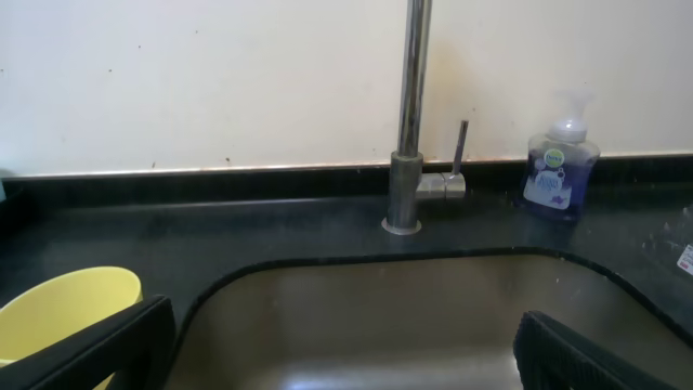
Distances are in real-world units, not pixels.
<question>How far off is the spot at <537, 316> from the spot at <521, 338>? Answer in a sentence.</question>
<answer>The 3D distance between the spot at <521, 338> and the spot at <537, 316> comes to 1.0 centimeters.</answer>
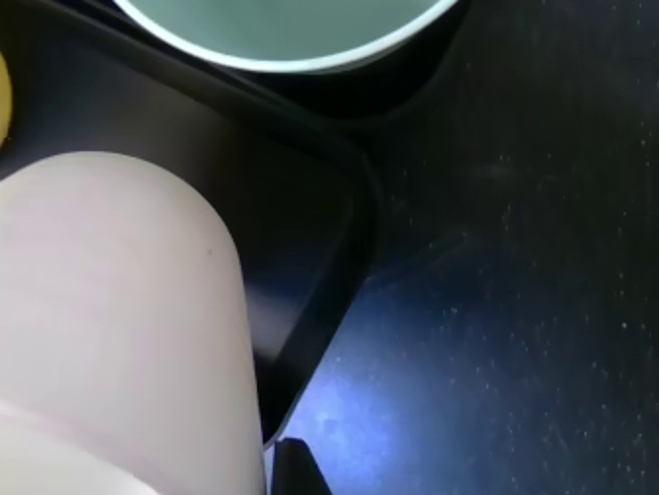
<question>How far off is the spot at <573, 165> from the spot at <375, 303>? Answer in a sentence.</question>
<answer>The 3D distance between the spot at <375, 303> and the spot at <573, 165> comes to 6.3 centimeters.</answer>
